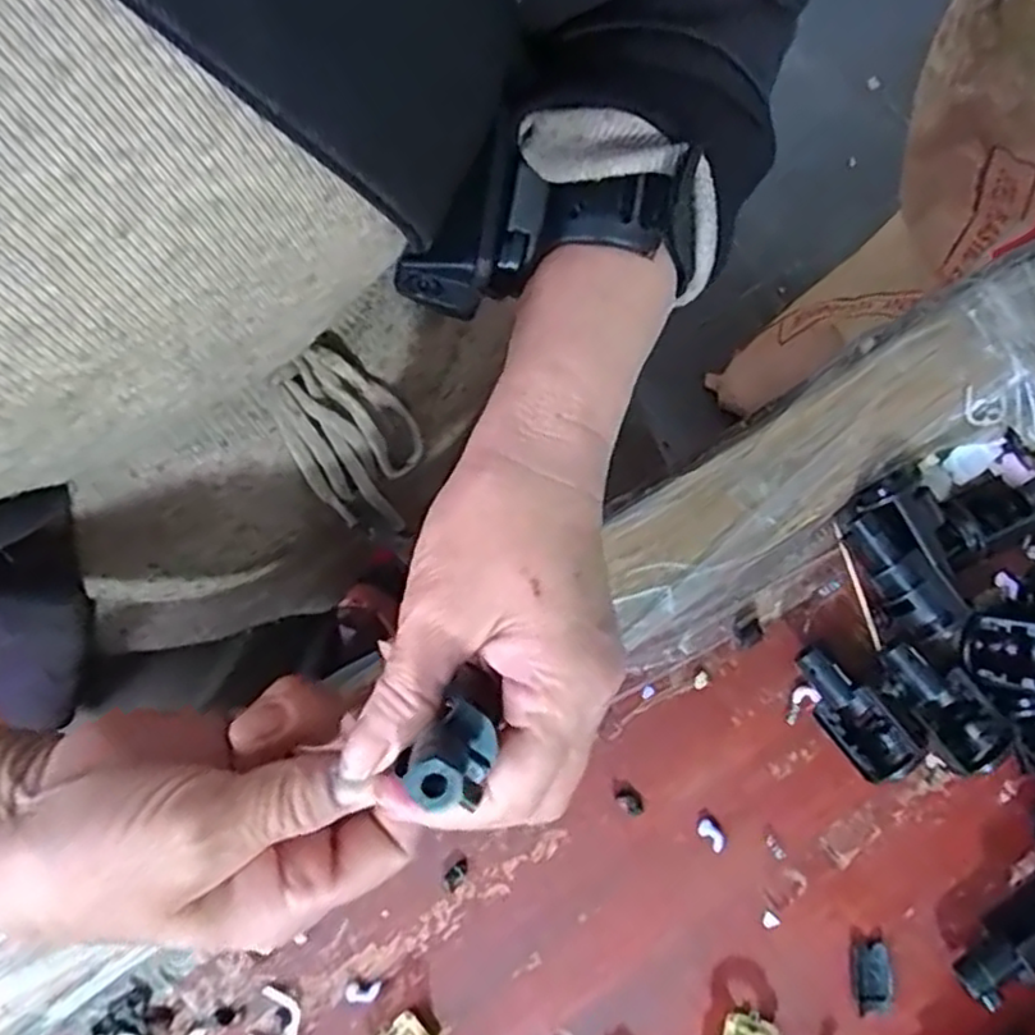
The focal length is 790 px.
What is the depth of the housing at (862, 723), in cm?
29.3
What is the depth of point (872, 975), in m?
0.28
